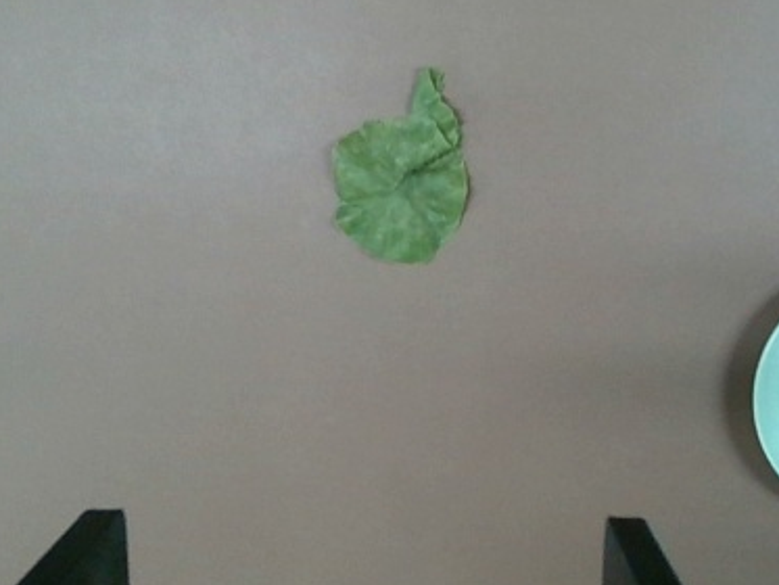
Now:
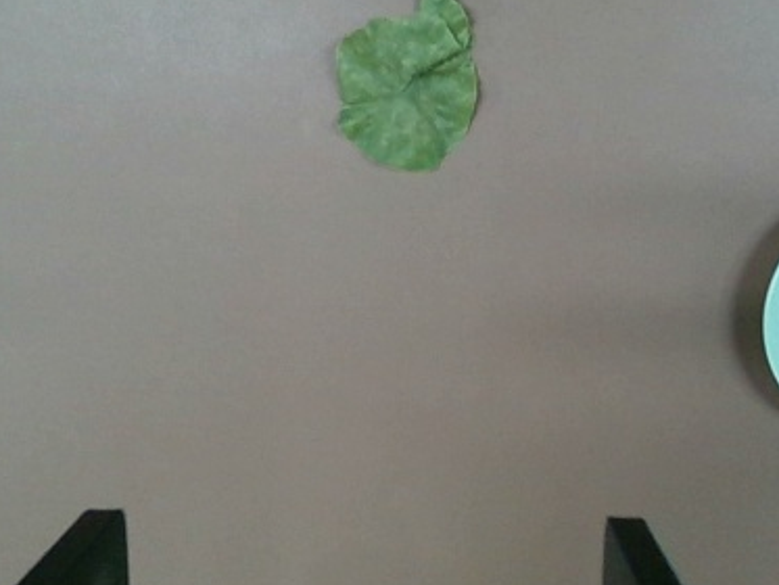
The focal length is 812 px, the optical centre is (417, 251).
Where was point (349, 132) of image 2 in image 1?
[346, 227]
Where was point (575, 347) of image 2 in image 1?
[570, 433]
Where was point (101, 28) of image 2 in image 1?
[111, 133]
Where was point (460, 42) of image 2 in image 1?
[450, 141]
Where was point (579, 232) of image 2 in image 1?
[570, 320]
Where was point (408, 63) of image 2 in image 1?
[401, 162]
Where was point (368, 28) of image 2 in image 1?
[363, 129]
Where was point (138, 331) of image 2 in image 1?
[142, 422]
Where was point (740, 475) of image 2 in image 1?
[740, 560]
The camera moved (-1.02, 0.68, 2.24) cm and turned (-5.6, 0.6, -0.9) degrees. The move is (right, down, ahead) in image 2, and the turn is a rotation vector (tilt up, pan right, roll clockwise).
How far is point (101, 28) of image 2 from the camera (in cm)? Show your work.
Match in image 1: (111, 133)
Lens distortion: small
Corrected for the turn = (111, 133) rotated by (5.6, -0.6, 0.9) degrees = (98, 45)
Shift in y = 45 - 28 = 17 px
Pixels from centre = 45 - 251 = -206 px
Depth = (focal length * move down - pixels from centre * move ahead) / shift = (812 * 0.68 - (-206) * 2.24) / 17 = (552.16 - (-461.44)) / 17 = 1013.6 / 17 = 59.6 cm
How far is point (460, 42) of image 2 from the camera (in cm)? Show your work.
Match in image 1: (450, 141)
Lens distortion: small
Corrected for the turn = (450, 141) rotated by (5.6, -0.6, 0.9) degrees = (444, 59)
Shift in y = 59 - 42 = 17 px
Pixels from centre = 59 - 251 = -192 px
Depth = (focal length * move down - pixels from centre * move ahead) / shift = (812 * 0.68 - (-192) * 2.24) / 17 = (552.16 - (-430.08)) / 17 = 982.24 / 17 = 57.8 cm
